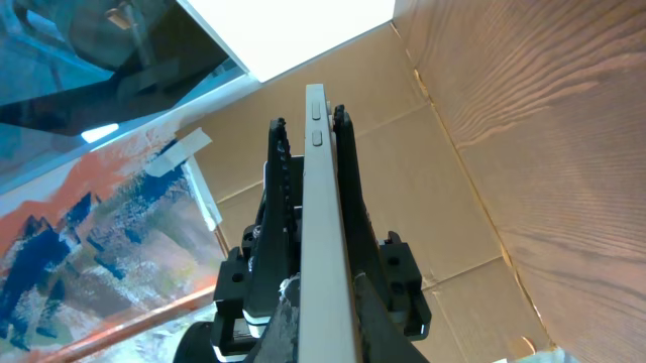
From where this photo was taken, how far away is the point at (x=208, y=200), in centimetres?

79.8

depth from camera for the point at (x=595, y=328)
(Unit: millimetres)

489

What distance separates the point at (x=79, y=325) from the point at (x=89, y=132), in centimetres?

49.5

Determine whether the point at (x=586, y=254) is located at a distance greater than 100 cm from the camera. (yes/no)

no

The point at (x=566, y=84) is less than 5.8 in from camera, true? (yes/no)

no

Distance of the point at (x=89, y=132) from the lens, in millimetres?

844

